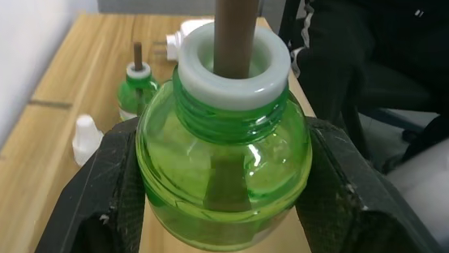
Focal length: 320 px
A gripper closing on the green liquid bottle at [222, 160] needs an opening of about 4.0 cm.
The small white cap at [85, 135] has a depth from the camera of 24.1 cm.
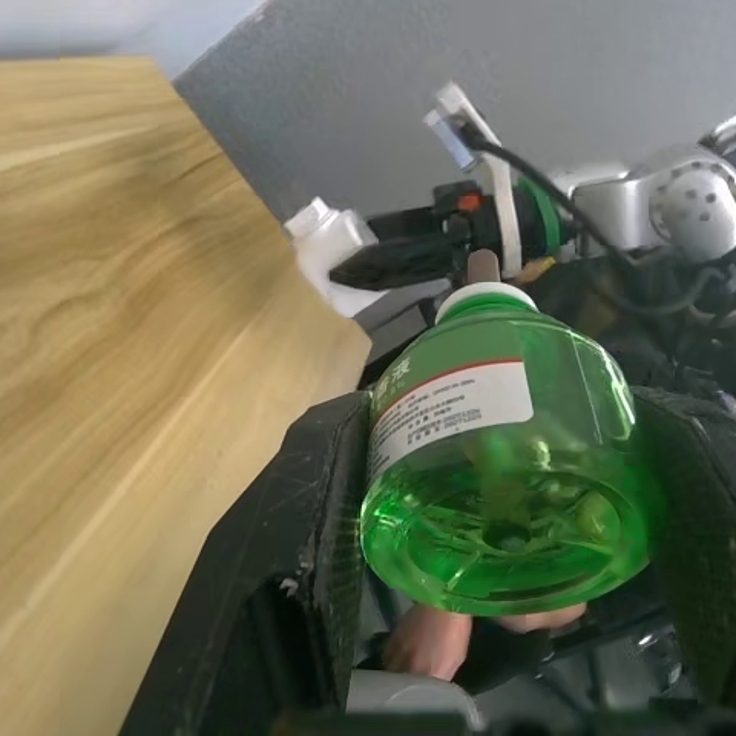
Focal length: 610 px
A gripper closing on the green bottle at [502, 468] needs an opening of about 3.4 cm.
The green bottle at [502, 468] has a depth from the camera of 7.2 cm.
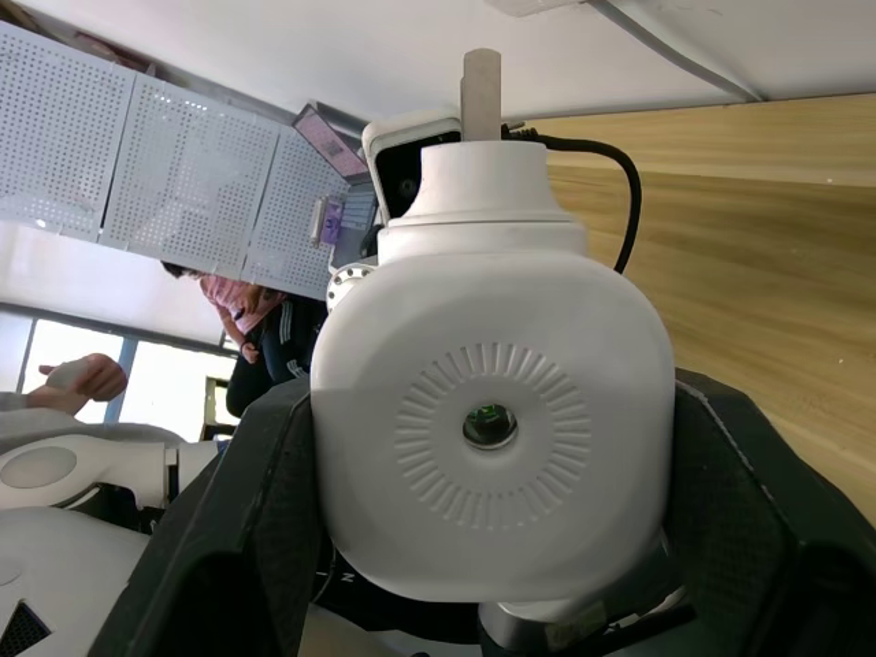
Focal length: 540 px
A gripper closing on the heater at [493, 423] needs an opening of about 5.1 cm.
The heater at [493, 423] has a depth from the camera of 8.4 cm.
